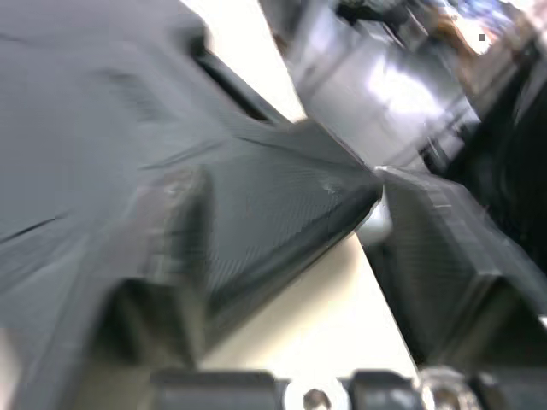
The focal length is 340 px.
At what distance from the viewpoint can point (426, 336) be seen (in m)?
0.072

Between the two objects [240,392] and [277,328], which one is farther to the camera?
[277,328]

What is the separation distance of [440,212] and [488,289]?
0.055 ft

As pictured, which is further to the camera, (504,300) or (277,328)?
(277,328)

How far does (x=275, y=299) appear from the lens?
0.635 feet

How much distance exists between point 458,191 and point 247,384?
0.058m

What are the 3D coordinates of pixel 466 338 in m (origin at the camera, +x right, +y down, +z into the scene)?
(0.038, 0.027, 0.066)

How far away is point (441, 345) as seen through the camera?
69 mm

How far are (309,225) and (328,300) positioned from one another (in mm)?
52

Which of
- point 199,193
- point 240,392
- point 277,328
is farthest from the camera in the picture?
point 277,328

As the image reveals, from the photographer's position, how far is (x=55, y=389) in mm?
47

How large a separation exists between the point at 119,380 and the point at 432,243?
0.217ft

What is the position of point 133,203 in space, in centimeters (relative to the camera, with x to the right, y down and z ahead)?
(-2.9, 0.0, 6.9)

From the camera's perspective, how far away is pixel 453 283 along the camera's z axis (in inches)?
2.52

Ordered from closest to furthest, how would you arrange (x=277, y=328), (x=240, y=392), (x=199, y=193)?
(x=240, y=392), (x=199, y=193), (x=277, y=328)

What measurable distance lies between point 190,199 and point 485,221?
6.0 cm

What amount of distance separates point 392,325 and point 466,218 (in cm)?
16.5

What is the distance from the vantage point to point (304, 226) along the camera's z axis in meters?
0.187

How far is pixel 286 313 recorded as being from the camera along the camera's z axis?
19.1 centimetres

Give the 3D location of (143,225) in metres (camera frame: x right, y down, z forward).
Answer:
(-0.024, 0.004, 0.062)

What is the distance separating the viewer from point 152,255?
2.25 inches

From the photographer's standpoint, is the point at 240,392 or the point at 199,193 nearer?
the point at 240,392

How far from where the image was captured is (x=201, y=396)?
48 mm
